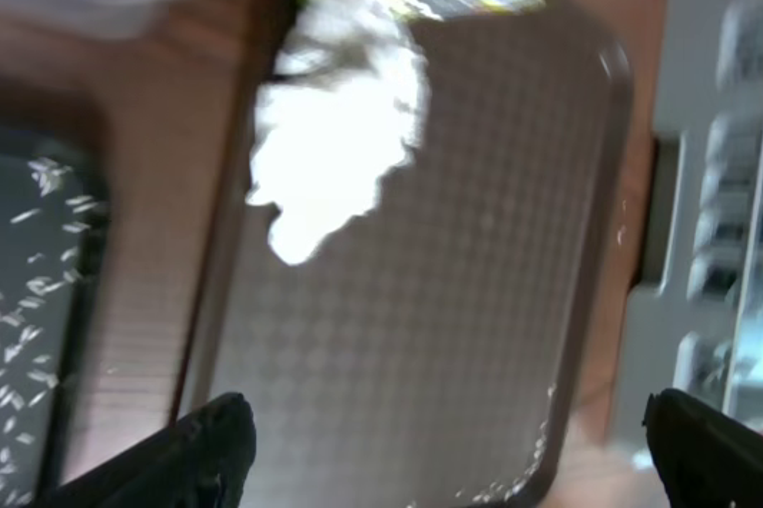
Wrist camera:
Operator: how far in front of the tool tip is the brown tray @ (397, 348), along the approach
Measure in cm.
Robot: around 17.7 cm
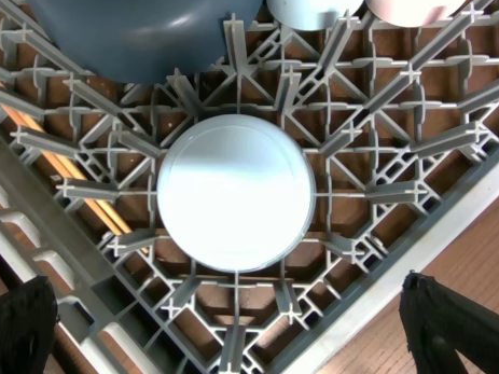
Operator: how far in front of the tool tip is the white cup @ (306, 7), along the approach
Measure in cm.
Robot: around 20.5 cm
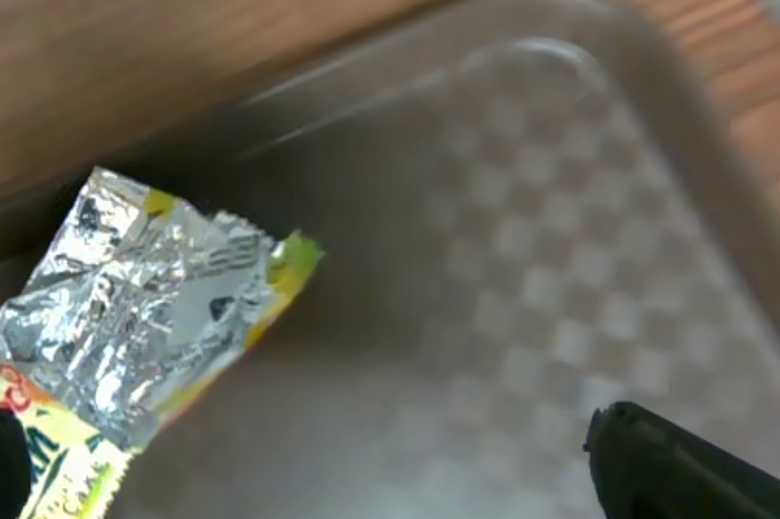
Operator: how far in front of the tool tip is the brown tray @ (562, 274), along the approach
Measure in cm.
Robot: around 9.2 cm
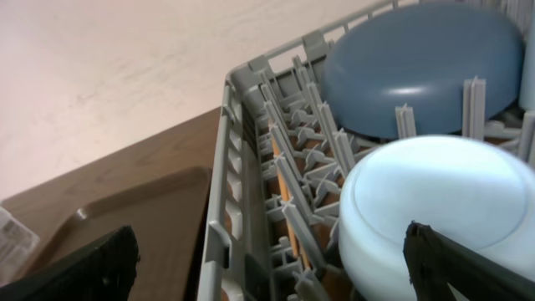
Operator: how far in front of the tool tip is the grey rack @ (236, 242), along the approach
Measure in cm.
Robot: around 8.4 cm
